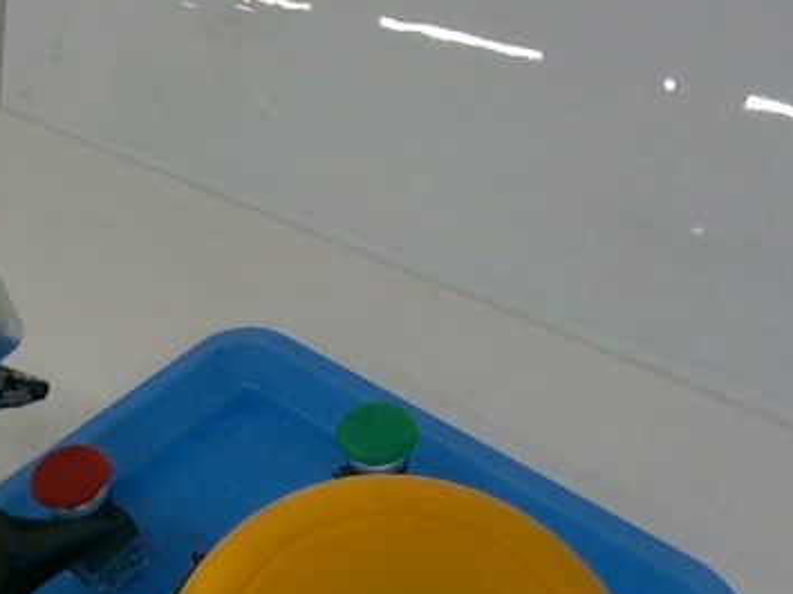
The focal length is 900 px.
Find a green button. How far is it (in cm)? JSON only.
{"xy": [377, 433], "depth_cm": 40.7}
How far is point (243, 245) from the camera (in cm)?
67.9
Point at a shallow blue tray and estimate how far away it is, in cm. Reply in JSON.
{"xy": [227, 429], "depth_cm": 52.4}
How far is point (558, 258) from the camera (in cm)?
56.7
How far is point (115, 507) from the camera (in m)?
0.428
